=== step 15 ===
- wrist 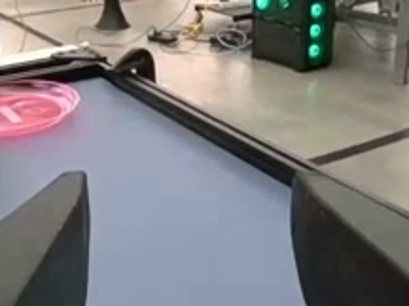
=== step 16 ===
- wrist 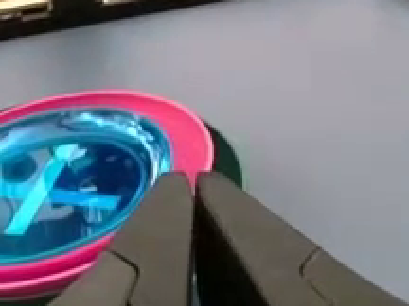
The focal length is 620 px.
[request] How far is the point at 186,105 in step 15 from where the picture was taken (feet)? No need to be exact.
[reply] 2
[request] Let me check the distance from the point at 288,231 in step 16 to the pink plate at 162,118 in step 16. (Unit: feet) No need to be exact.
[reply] 1
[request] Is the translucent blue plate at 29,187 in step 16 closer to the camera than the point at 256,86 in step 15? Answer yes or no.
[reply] Yes
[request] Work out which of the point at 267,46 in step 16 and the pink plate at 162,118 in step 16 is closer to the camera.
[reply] pink plate at 162,118 in step 16
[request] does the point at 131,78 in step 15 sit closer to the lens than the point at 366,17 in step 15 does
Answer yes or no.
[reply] Yes
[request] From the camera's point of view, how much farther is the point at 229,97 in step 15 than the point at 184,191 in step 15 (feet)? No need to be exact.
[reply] 9
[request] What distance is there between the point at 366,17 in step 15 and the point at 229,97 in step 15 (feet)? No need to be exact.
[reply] 4
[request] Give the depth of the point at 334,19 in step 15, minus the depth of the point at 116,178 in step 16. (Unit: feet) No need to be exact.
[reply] 10
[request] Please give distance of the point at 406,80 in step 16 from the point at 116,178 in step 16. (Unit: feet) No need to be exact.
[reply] 1
